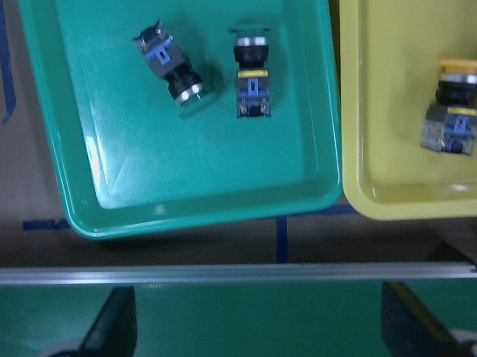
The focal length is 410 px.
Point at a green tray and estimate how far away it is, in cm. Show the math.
Position in the image: (143, 167)
Edge pixels: (38, 90), (332, 55)
Apparent size = √((332 − 38)² + (90 − 55)²) = 296 px
Real size ≈ 24.7 cm
Depth = focal length × real size / apparent size = 410 × 24.7 / 296 = 34.2 cm
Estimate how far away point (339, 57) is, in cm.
33.7
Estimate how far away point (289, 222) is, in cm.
38.2
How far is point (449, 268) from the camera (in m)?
0.32
